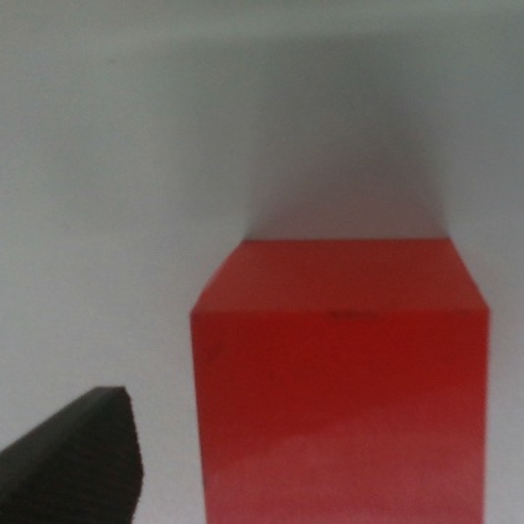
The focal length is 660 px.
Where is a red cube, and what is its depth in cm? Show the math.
Position in the image: (341, 322)
Opposite edges: (195, 381), (485, 381)
Apparent span = 485 − 195 = 290 px
True span ≈ 5.1 cm
Depth = focal length × true span ÷ apparent span = 660 × 5.1 ÷ 290 = 11.6 cm
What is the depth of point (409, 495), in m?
0.122
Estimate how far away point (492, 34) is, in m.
0.146
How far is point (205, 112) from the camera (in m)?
0.150
